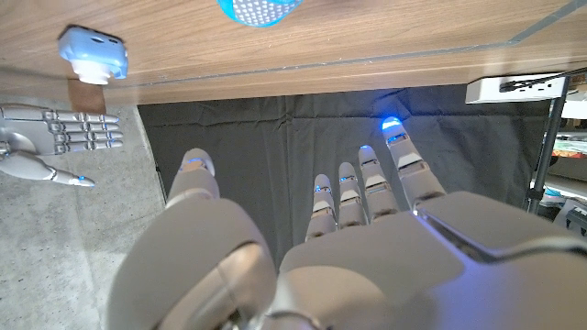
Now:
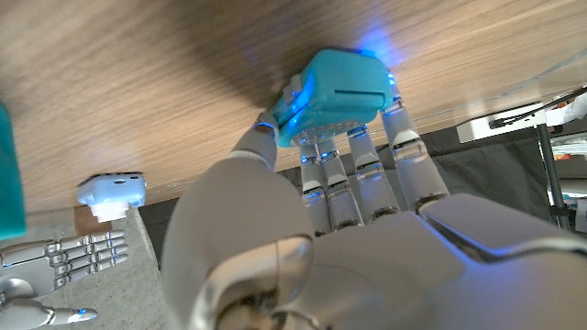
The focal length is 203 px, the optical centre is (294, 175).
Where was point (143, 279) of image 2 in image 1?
[141, 174]
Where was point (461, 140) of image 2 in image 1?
[467, 101]
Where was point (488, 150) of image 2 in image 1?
[493, 120]
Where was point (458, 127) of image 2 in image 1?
[468, 86]
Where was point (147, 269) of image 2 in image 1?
[145, 166]
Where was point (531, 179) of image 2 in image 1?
[523, 159]
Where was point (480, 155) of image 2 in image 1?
[483, 123]
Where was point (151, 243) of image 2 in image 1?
[150, 145]
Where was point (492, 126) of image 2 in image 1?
[502, 89]
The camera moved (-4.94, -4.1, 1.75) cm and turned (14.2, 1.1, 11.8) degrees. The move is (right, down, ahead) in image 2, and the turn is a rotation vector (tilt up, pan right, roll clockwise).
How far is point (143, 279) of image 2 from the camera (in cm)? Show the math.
Match in image 1: (141, 174)
Lens distortion: small, but non-square pixels can throw off triangulation
Depth by eye ≈ 97.1 cm
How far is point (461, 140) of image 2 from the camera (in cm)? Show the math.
Match in image 1: (467, 101)
Lens distortion: small, but non-square pixels can throw off triangulation
Depth by eye ≈ 54.4 cm
